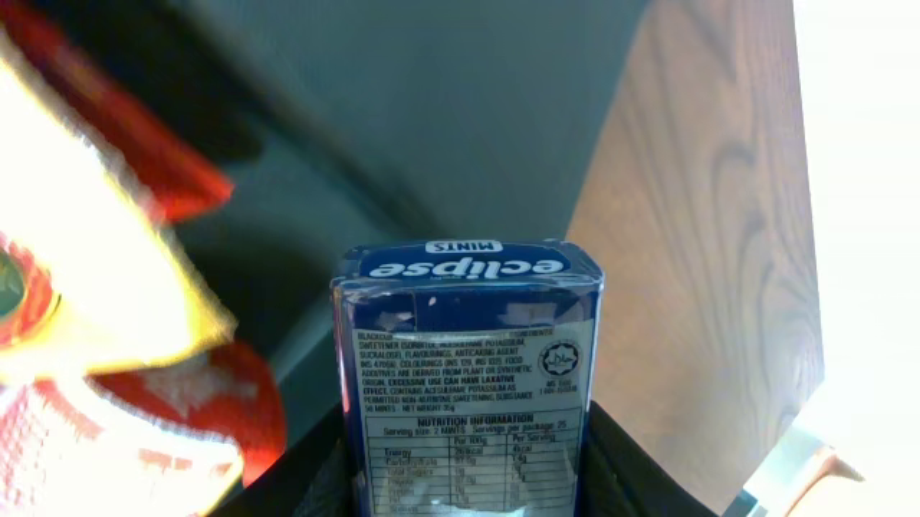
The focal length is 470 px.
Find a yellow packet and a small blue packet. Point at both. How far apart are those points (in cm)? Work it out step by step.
Yellow packet: pixel (138, 316), depth ≈ 7.4 cm
Small blue packet: pixel (467, 315), depth ≈ 6.5 cm
Gap in the image plane ≈ 5.3 cm
Depth gap = 7.4 − 6.5 = 0.9 cm
Straight-line distance = √(gap in the image plane² + depth gap²) = √(5.3² + 0.9²) = 5.4 cm
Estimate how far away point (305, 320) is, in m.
0.193
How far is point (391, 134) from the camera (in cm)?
18.3
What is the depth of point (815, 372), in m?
0.625
